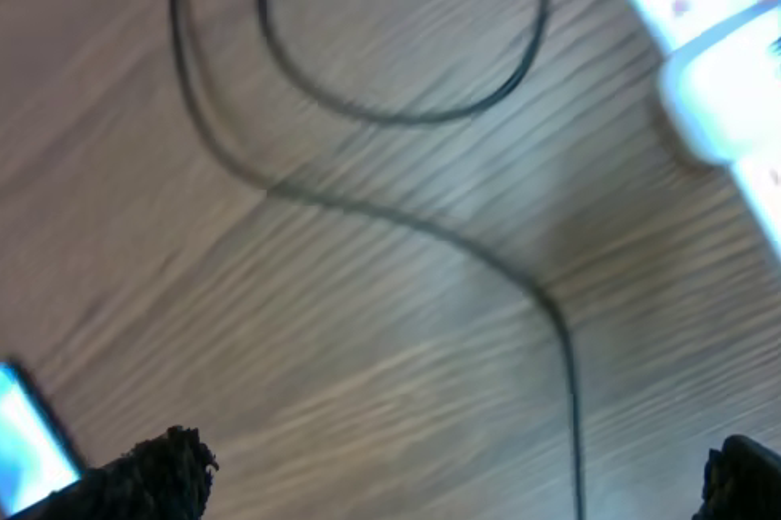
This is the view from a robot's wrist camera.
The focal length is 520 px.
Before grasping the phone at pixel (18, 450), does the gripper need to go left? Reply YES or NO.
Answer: YES
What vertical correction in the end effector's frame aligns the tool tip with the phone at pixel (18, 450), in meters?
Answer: Go 0.185 m down.
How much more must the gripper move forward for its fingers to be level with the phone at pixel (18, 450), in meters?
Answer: Around 0.192 m forward.
